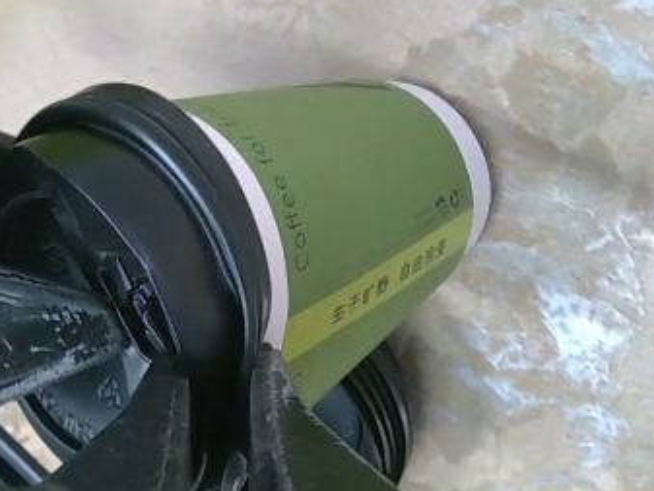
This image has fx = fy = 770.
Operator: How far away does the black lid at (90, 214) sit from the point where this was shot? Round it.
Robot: About 5 in.
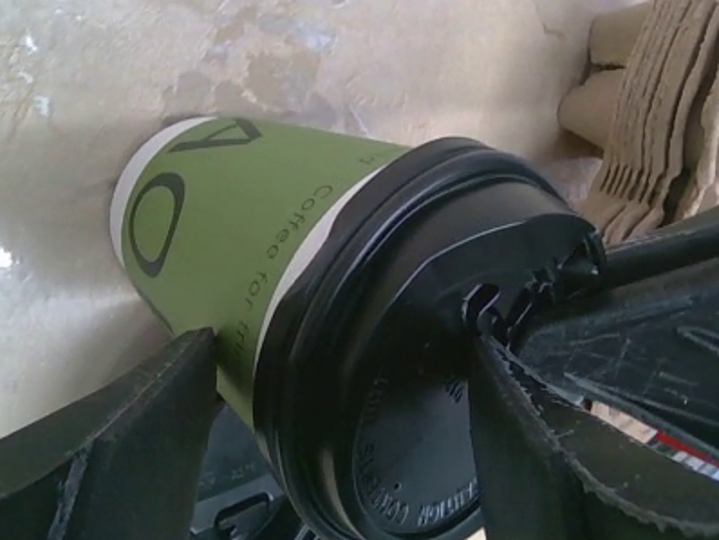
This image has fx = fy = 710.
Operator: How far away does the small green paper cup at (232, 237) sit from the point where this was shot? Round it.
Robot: About 6 in.
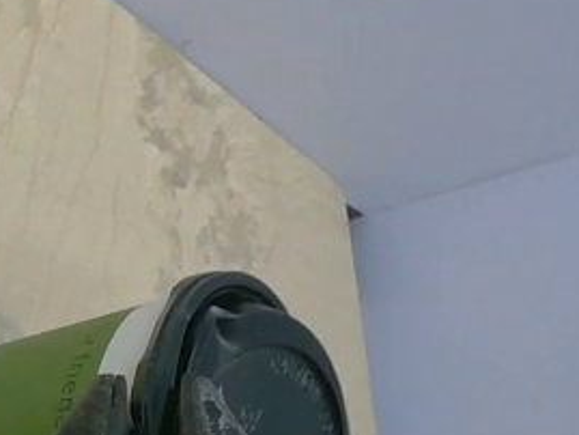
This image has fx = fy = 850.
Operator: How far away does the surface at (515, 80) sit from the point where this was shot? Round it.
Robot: About 21 in.
